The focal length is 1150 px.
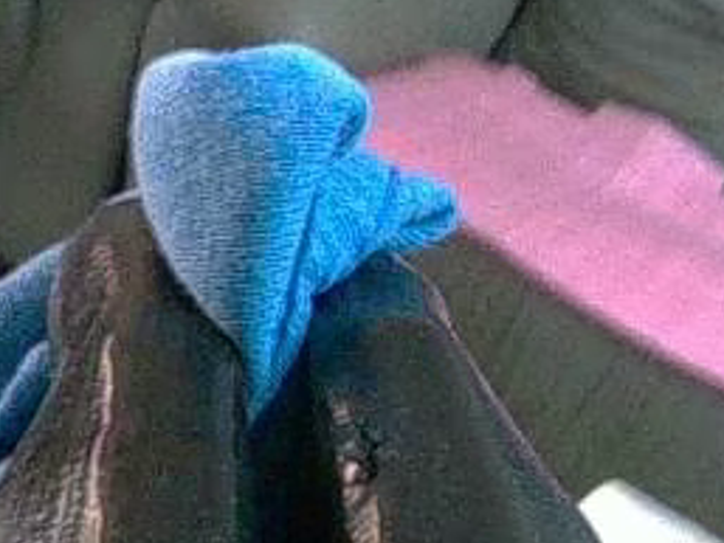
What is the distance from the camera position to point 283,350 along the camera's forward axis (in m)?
0.074

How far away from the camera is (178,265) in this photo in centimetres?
7.3

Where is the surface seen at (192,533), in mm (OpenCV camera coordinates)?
(-9, 14, 60)

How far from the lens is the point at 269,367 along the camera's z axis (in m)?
0.072

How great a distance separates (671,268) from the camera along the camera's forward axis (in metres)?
1.058

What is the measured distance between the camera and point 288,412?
0.074 meters

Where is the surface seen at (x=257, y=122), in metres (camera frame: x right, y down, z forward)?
(-0.007, -0.010, 0.074)

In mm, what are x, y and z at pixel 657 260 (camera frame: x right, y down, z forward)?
(256, -11, 1066)

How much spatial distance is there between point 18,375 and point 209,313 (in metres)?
0.040

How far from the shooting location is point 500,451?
0.225 feet

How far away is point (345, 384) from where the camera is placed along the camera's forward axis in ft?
0.231

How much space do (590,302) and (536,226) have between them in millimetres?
105

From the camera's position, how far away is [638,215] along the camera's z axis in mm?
1144

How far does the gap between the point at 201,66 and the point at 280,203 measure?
0.013m

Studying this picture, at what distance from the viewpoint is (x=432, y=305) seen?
0.080 m

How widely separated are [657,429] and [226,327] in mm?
938

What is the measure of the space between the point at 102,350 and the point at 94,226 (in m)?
0.016
